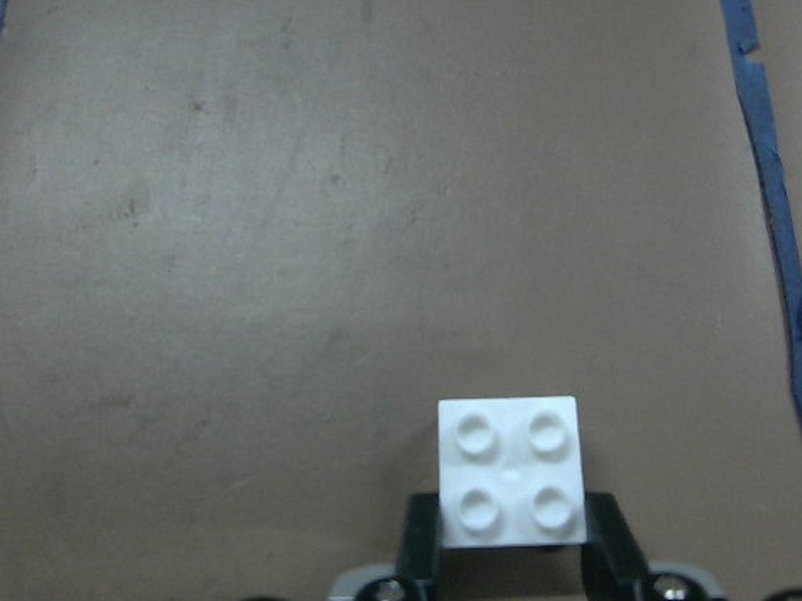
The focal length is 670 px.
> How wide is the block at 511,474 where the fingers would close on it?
31 millimetres
